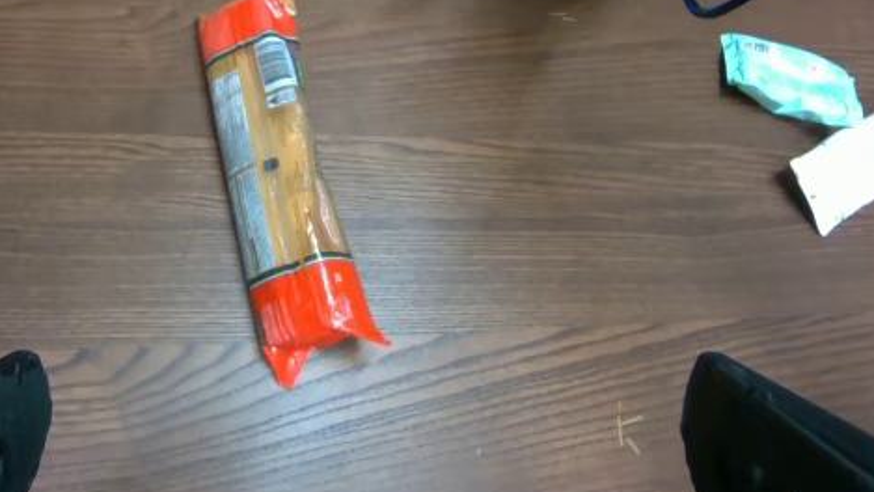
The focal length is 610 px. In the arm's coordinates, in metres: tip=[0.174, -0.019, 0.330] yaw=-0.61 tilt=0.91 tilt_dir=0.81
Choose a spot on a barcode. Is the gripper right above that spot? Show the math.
Barcode: at (276, 69)
Going straight down, the gripper lands at: (251, 435)
Gap right in the image ≈ -0.004 m
Gap up in the image ≈ 0.248 m
Image right, in the arm's axes = (cos(yaw), sin(yaw)) = (cos(-0.61), sin(-0.61)) = (0.820, -0.573)
Image up, in the arm's axes = (-sin(yaw), cos(yaw)) = (0.573, 0.820)
Move = gap right · image right + gap up · image up = -0.004 · (0.820, -0.573) + 0.248 · (0.573, 0.820) = (0.139, 0.206) m
Goal = tip + move = (0.174, -0.019) + (0.139, 0.206) = (0.313, 0.187) m
Length of the move = √(0.139² + 0.206²) = 0.249 m
Lined up (within 0.02 m)? 0.249 ≥ 0.02, so no
